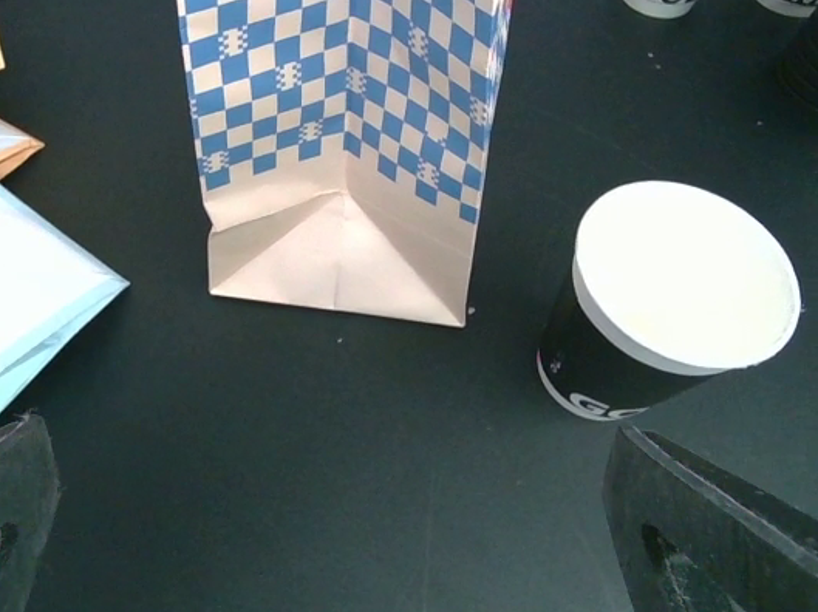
distance camera the cup at x=682, y=292
about 0.242 m
Sideways, where's the cup at x=682, y=292 compared to the fingertips?
0.140 m to the right
